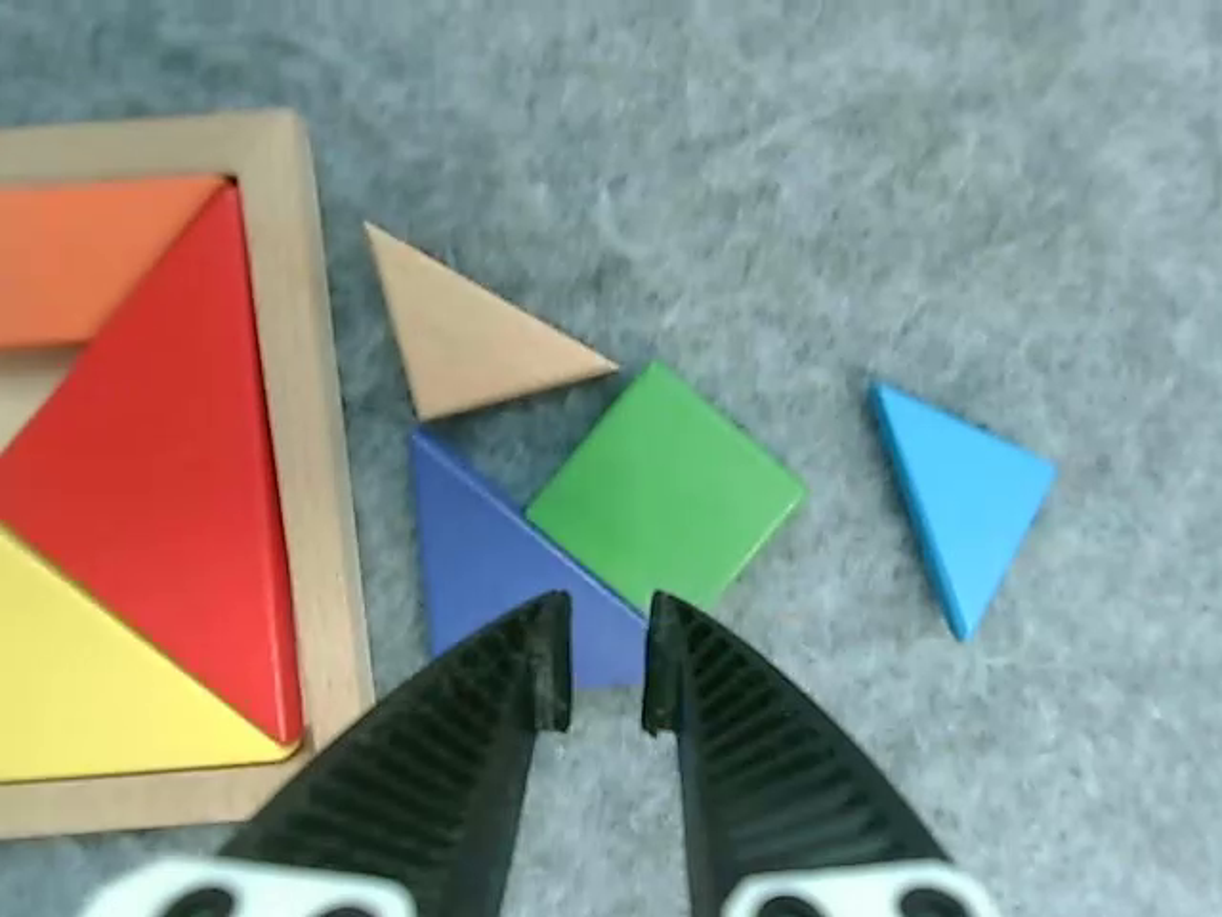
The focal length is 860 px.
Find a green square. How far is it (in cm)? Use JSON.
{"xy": [667, 488], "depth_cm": 14.6}
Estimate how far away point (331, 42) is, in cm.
14.6
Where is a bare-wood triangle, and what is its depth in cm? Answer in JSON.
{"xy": [468, 344], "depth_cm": 14.3}
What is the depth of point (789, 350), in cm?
15.3
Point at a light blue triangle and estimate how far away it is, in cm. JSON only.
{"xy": [965, 497], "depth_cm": 14.8}
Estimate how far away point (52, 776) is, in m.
0.149
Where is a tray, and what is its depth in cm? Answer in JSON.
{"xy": [316, 383], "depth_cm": 14.4}
